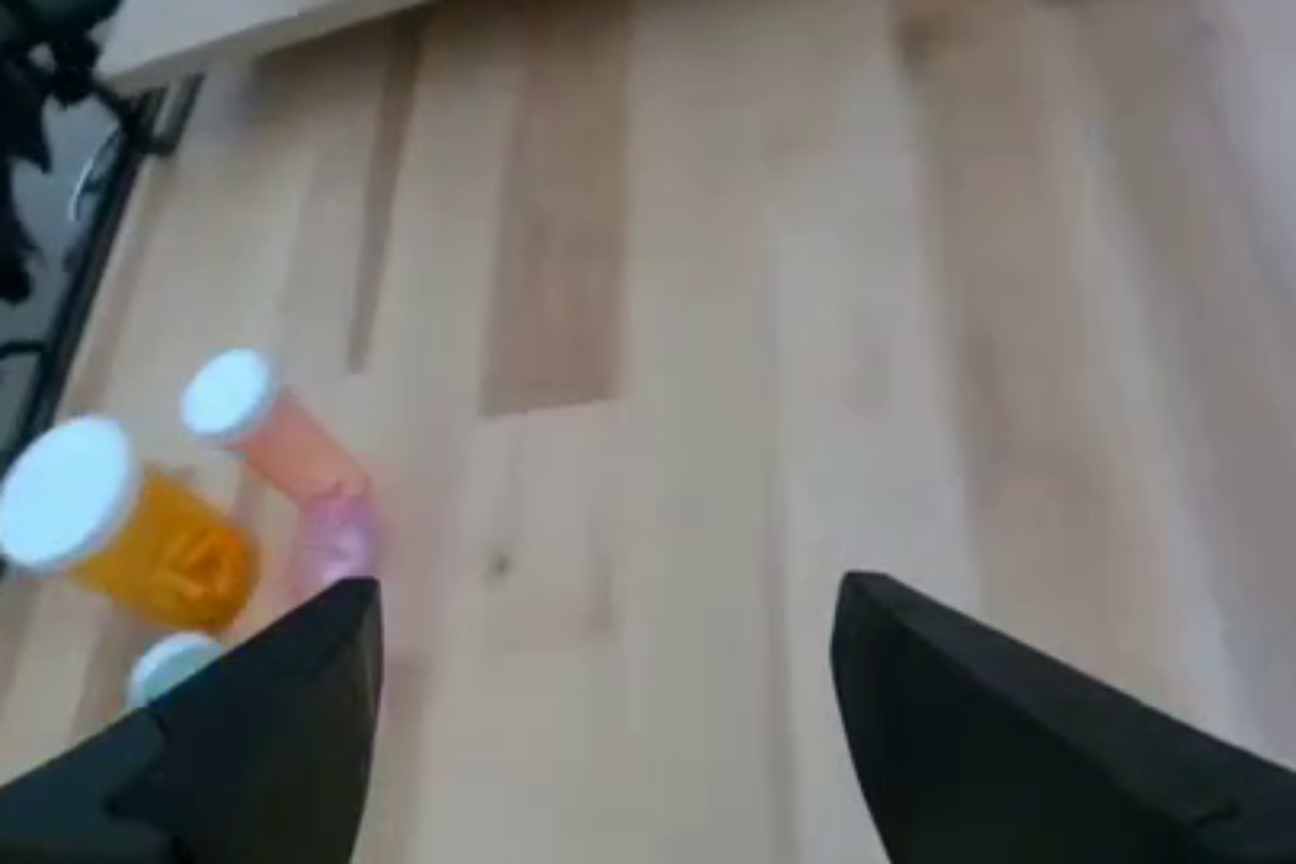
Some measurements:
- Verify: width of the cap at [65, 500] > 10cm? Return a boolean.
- False
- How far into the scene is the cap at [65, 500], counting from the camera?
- 27.2cm
